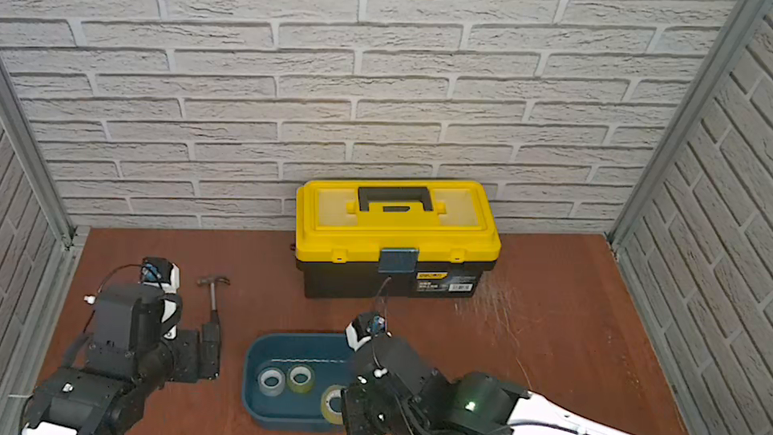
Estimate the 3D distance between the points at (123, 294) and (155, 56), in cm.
56.6
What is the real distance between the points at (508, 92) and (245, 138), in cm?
48.1
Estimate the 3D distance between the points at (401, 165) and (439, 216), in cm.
16.4
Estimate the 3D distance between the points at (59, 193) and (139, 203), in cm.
15.8
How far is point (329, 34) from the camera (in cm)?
93.8
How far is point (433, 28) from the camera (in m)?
0.931
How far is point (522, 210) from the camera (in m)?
1.230
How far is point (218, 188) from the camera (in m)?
1.184
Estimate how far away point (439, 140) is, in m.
1.103
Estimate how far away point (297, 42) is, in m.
0.948
